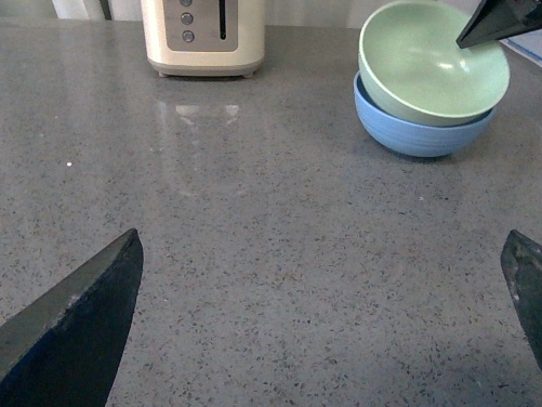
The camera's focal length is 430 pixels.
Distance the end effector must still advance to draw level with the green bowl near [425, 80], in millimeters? ~350 mm
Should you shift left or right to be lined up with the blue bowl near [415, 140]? right
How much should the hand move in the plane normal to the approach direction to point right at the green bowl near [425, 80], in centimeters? 14.6 cm right and 8.8 cm down
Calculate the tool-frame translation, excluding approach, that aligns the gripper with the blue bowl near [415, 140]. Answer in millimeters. 115 mm right and 113 mm down
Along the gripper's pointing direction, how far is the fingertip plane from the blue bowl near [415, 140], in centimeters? ~26.4 cm
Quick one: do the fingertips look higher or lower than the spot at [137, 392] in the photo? higher
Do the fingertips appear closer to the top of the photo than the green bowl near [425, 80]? no
